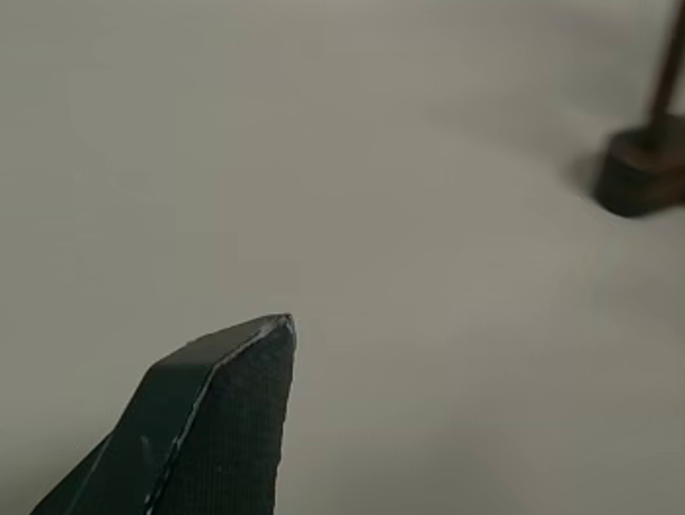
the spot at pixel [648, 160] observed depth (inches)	9
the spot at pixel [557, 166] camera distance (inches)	10
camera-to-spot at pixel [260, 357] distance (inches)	4
